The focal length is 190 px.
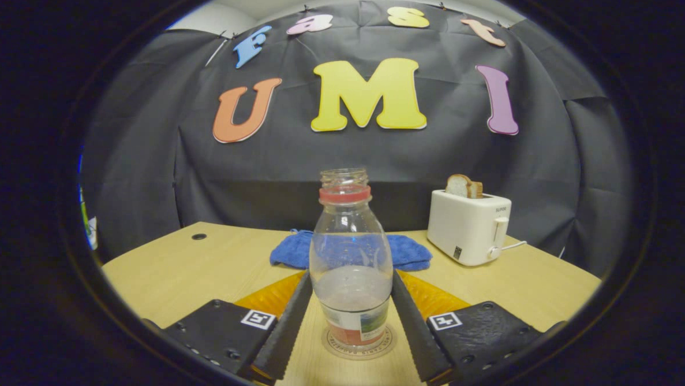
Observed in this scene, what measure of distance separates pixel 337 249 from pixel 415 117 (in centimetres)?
52.1

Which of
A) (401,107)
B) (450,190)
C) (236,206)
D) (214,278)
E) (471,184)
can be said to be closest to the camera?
(214,278)

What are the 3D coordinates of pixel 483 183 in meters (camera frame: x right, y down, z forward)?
(0.455, -0.035, 0.468)

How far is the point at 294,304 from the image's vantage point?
0.288ft

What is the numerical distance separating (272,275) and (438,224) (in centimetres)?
42.2

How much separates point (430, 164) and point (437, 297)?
1.578 ft

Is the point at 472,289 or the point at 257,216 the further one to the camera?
the point at 257,216

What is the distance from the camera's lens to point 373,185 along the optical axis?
1.729 feet

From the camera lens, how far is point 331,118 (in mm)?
527

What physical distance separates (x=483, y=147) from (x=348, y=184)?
568 mm

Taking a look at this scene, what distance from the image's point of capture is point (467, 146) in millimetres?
452

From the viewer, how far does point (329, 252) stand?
106 mm

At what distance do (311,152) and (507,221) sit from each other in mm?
561

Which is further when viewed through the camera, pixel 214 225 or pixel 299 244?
pixel 214 225

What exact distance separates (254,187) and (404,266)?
21.23 inches

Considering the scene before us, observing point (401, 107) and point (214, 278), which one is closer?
point (214, 278)

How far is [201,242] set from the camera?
43.0 centimetres

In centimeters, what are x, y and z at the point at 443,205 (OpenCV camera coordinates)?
(25.2, 3.6, 41.1)

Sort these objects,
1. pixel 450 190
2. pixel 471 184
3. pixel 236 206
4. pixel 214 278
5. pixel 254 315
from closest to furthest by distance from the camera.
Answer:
pixel 254 315 → pixel 214 278 → pixel 471 184 → pixel 450 190 → pixel 236 206

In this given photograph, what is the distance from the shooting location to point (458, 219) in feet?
1.131

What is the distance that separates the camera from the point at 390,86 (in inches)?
18.88

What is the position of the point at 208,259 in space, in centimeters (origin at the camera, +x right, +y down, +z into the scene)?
(-34.1, 18.7, 34.1)

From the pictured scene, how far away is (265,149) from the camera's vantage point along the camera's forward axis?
1.882 feet
